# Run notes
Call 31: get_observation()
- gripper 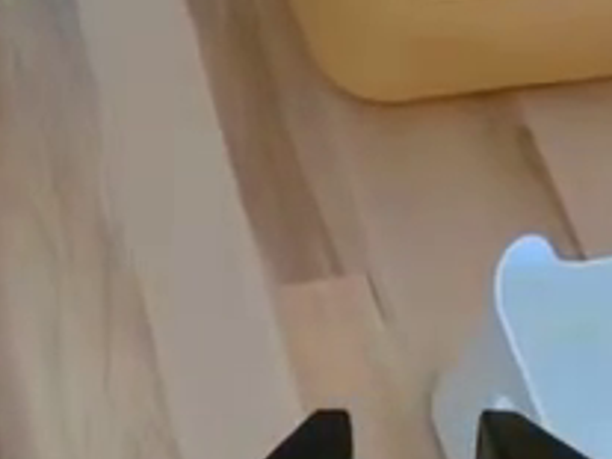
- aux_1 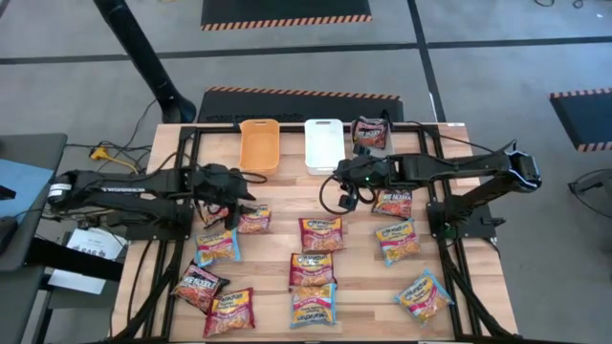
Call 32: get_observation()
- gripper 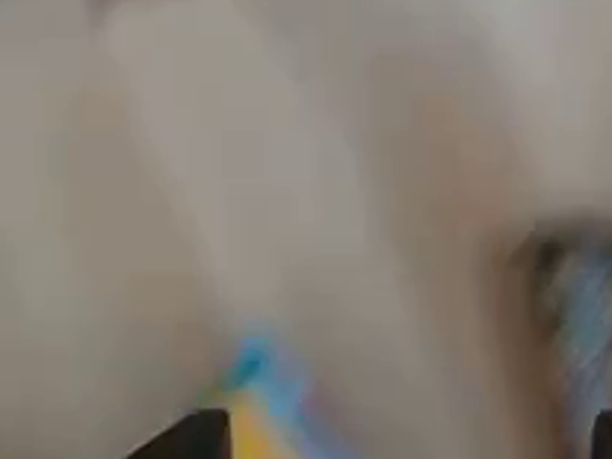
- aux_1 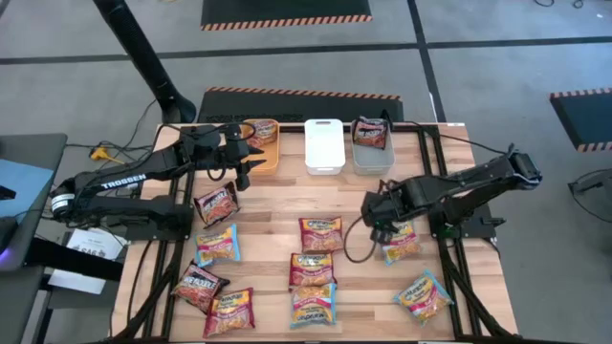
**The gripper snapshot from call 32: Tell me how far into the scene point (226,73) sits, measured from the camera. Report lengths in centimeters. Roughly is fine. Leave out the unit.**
22

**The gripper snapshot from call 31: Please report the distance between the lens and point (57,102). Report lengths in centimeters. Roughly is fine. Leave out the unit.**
37

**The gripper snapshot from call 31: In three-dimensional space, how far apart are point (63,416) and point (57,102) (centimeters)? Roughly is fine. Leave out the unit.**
13

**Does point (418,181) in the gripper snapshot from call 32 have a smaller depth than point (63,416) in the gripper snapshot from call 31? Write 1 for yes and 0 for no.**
1

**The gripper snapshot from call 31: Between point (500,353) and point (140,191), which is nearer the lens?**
point (500,353)

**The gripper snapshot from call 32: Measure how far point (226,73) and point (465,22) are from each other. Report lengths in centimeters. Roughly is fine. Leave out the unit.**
6

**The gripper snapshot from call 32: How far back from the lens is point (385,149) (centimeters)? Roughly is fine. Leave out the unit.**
22

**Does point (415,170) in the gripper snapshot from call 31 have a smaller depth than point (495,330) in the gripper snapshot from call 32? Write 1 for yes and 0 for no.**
0

